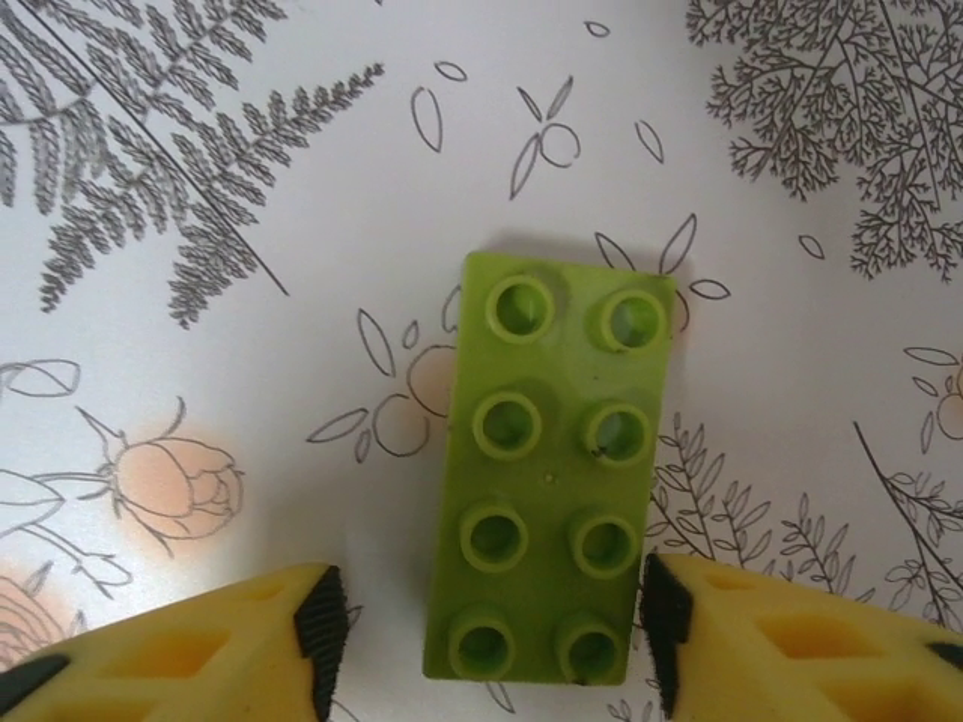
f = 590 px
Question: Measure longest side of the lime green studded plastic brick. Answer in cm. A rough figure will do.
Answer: Around 6 cm

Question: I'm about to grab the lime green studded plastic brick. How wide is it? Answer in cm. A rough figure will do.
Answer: Around 3 cm

